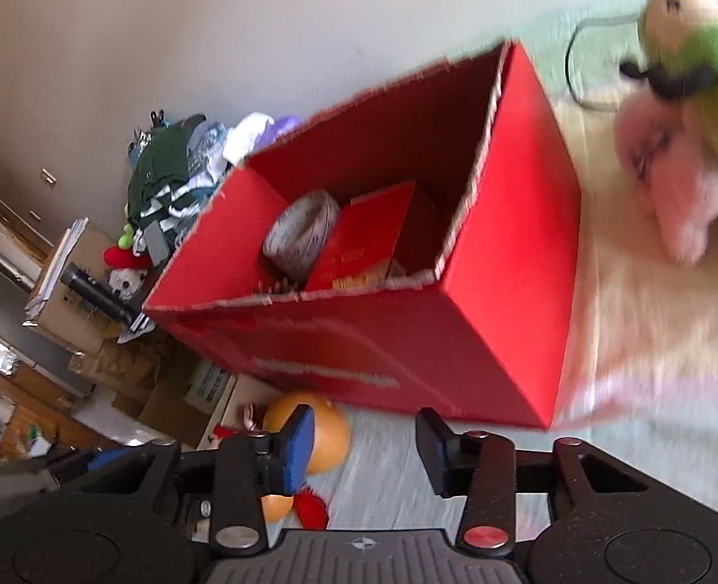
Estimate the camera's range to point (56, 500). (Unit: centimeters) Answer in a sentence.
The estimated depth of point (56, 500) from the camera is 5.4 centimeters.

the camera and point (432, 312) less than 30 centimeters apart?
yes

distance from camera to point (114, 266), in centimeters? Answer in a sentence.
Along the camera's viewing axis, point (114, 266) is 97.9 centimeters out.

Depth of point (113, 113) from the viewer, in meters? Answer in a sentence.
The distance from the camera to point (113, 113) is 0.987 meters.

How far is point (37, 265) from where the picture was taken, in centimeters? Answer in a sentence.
The z-distance from the camera to point (37, 265) is 148.2 centimeters.

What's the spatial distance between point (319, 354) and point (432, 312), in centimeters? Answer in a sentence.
The distance of point (319, 354) from point (432, 312) is about 9.2 centimeters.

